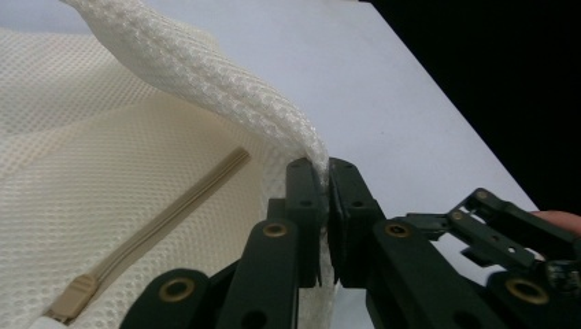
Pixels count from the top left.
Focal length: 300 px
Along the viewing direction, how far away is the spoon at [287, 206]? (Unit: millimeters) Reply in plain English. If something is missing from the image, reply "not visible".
not visible
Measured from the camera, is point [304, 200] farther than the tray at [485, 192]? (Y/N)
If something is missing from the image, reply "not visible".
not visible
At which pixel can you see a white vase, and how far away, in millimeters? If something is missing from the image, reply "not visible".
not visible
Find a tan zipper and give the pixel. If something is missing from the image, reply "not visible".
[156, 229]
